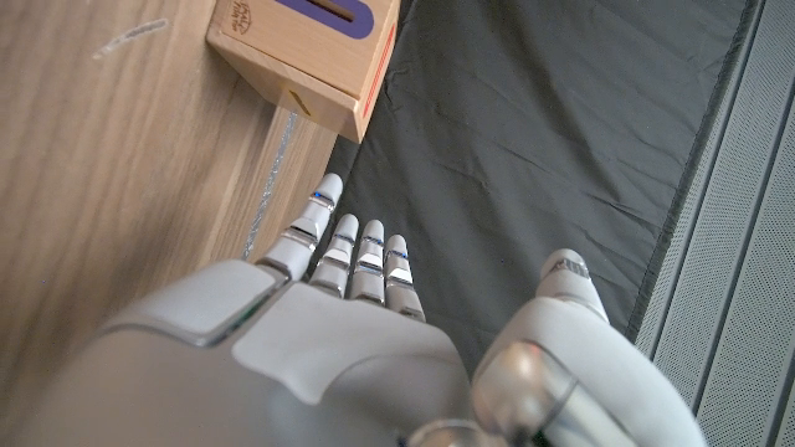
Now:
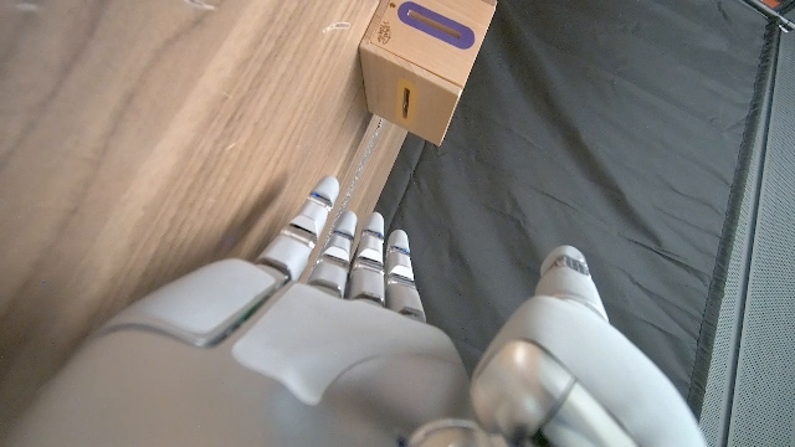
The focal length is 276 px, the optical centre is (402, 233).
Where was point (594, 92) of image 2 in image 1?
[571, 25]
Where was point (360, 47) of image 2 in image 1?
[209, 40]
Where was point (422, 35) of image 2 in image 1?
[298, 18]
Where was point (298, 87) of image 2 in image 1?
[77, 150]
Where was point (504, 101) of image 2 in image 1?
[469, 38]
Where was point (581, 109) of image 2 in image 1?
[555, 47]
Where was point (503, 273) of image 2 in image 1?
[462, 238]
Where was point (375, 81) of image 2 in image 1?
[252, 75]
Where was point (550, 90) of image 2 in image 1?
[522, 22]
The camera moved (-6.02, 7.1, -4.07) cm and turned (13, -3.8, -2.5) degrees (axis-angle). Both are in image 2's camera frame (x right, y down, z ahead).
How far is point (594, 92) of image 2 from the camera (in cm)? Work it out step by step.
In image 1: (571, 25)
Lens distortion: small, but non-square pixels can throw off triangulation
Depth by eye ≈ 74.5 cm
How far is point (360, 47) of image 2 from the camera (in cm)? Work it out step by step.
In image 1: (209, 40)
Lens distortion: small, but non-square pixels can throw off triangulation
Depth by eye ≈ 22.2 cm
